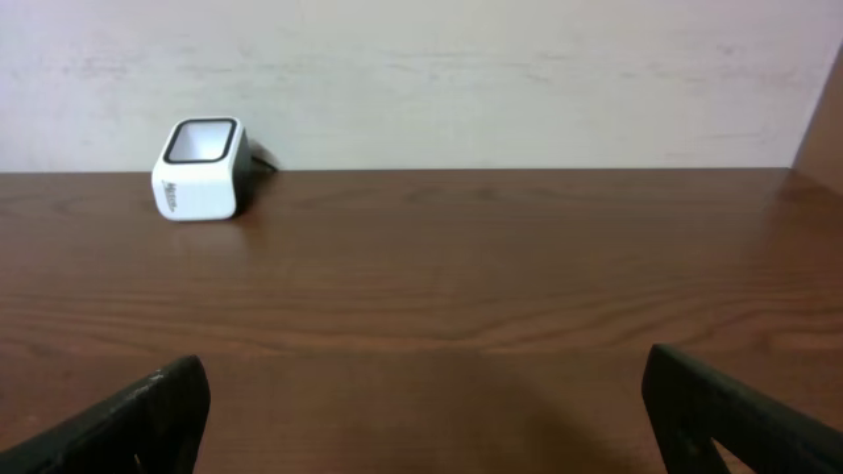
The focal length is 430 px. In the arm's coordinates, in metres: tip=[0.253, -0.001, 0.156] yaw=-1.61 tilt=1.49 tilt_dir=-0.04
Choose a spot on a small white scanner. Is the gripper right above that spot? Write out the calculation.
Small white scanner: at (202, 169)
Spot straight below the gripper: below the image
Offset right in the image ~ -0.238 m
Offset up in the image ~ 0.369 m
Image right, in the arm's axes = (cos(yaw), sin(yaw)) = (cos(-1.61), sin(-1.61)) = (-0.039, -0.999)
Image up, in the arm's axes = (-sin(yaw), cos(yaw)) = (0.999, -0.039)
Move = offset right * image right + offset up * image up = -0.238 * (-0.039, -0.999) + 0.369 * (0.999, -0.039) = (0.378, 0.223) m
New position = tip + move = (0.253, -0.001) + (0.378, 0.223) = (0.631, 0.222) m
Length of the move = sqrt(0.378**2 + 0.223**2) = 0.439 m
Lined up (within 0.02 m)? 0.439 >= 0.02, so no
